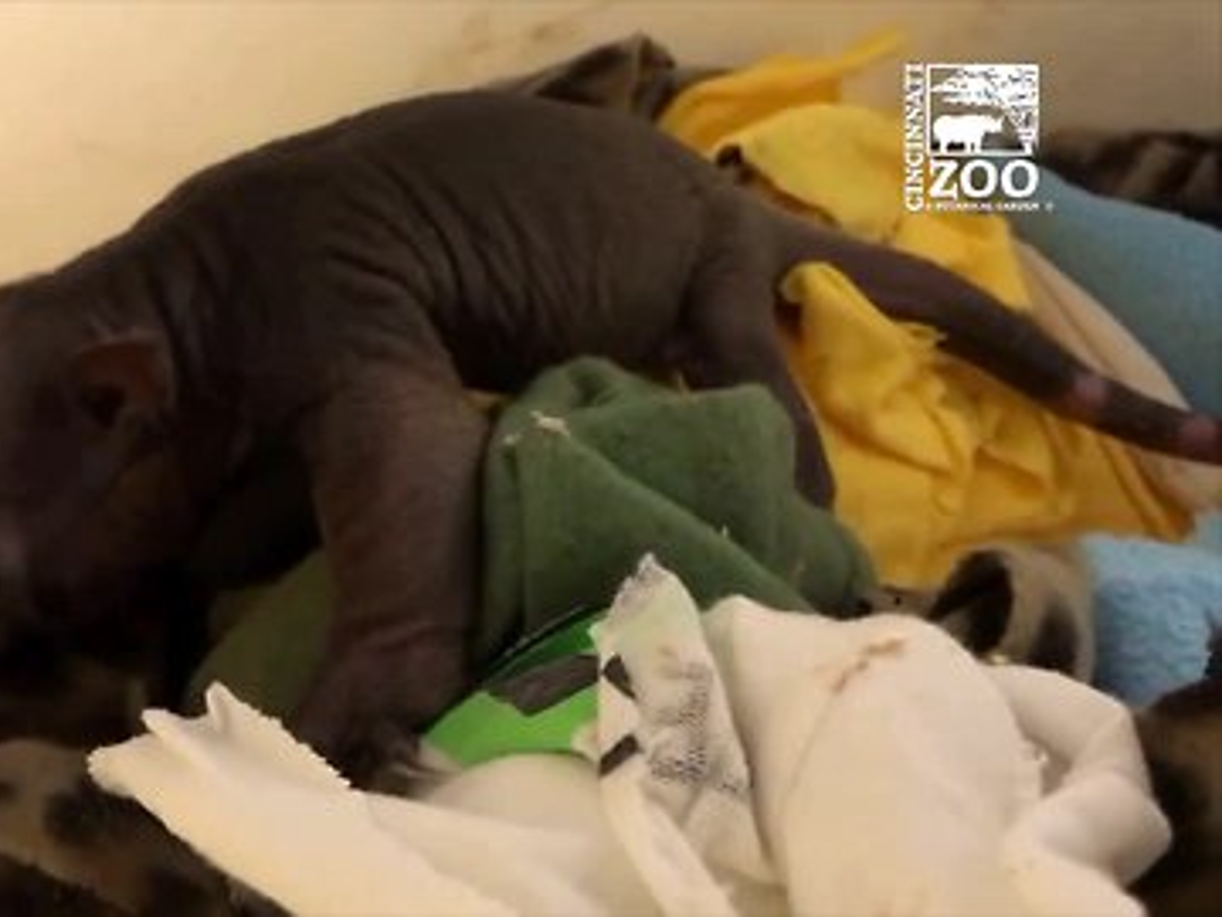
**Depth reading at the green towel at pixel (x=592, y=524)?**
The depth of the green towel at pixel (x=592, y=524) is 67.6 cm.

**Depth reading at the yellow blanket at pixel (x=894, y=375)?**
The depth of the yellow blanket at pixel (x=894, y=375) is 77.5 cm.

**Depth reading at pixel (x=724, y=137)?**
The depth of pixel (x=724, y=137) is 83.7 cm.

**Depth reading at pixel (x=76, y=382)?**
The depth of pixel (x=76, y=382) is 70.1 cm.

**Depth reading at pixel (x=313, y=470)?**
The depth of pixel (x=313, y=470) is 70.8 cm.

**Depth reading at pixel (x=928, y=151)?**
The depth of pixel (x=928, y=151) is 84.3 cm.

